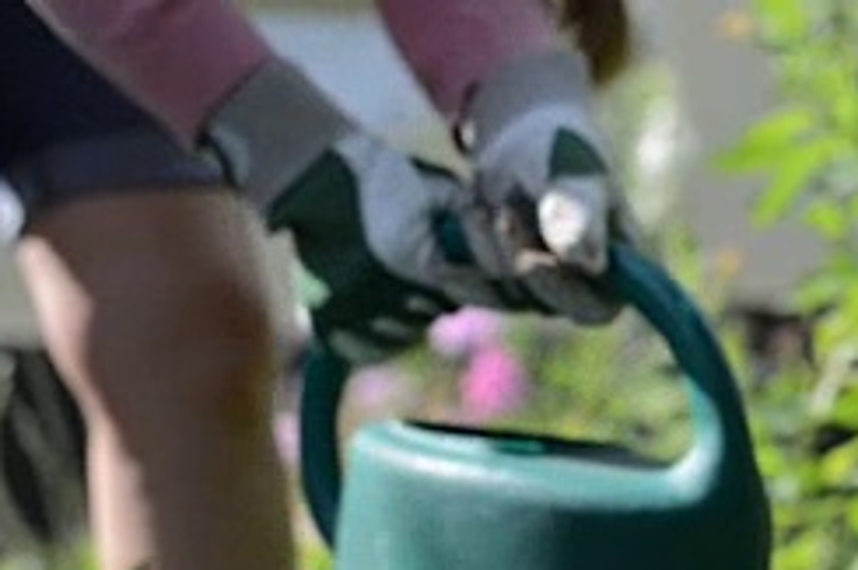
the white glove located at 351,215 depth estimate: 2.66 m.
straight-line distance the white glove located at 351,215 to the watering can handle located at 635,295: 0.20 m.
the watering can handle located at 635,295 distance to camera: 2.56 m.
